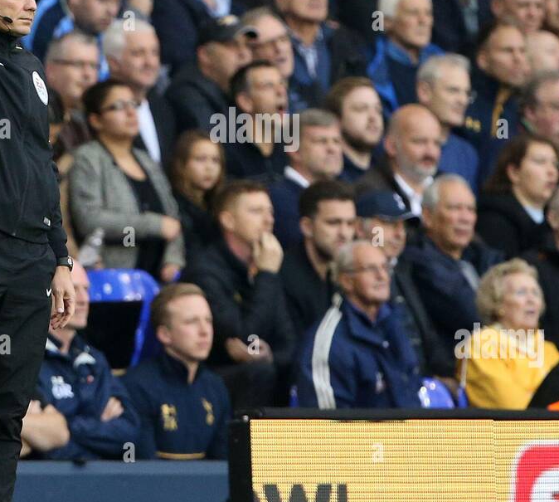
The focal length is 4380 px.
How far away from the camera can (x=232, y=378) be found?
20.2 m

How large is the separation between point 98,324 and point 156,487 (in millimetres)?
1743

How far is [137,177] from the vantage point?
21.4m

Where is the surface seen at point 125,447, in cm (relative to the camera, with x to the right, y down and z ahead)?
(-68, 86, 1925)

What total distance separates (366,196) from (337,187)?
571 mm

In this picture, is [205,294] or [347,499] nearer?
[347,499]

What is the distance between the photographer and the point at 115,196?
69.2ft

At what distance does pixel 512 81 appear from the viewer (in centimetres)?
2488

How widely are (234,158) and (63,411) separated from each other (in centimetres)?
407

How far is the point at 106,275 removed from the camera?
66.5 ft

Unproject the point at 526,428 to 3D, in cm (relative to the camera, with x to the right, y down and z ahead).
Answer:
(89, 64, 1577)

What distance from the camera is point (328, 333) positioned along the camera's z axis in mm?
19840

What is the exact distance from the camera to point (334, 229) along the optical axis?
70.2 feet

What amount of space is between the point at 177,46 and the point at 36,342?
10.4 m

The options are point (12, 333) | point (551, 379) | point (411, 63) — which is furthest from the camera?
point (411, 63)

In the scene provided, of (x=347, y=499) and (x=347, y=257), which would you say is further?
(x=347, y=257)

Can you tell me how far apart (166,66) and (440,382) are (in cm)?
361

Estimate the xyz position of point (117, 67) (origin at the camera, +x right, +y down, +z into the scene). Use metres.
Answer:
(-0.83, -0.94, 22.40)

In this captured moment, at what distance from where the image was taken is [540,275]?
22374 millimetres

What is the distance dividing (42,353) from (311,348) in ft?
20.5

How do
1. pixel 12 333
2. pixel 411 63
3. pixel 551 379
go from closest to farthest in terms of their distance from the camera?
pixel 12 333, pixel 551 379, pixel 411 63

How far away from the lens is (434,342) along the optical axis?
21470mm
